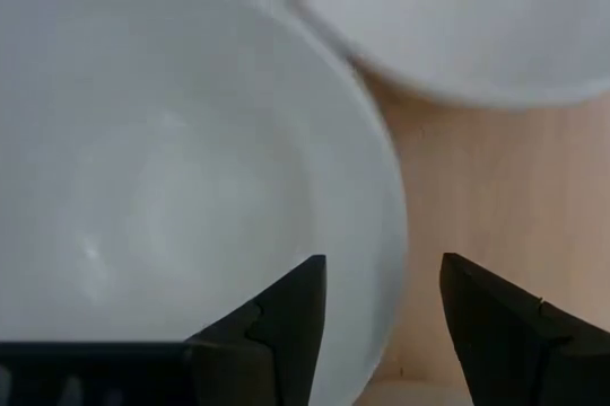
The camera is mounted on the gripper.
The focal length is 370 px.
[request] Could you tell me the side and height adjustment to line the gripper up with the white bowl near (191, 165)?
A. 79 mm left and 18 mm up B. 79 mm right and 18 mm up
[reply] A
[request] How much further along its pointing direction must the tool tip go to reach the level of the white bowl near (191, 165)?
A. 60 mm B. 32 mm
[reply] A
